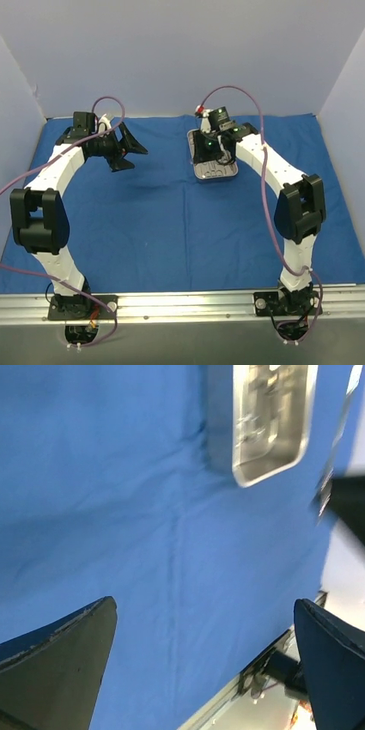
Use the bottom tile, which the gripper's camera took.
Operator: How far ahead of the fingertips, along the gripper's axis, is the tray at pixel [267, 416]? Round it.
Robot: 13 inches
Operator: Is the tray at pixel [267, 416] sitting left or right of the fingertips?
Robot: Right
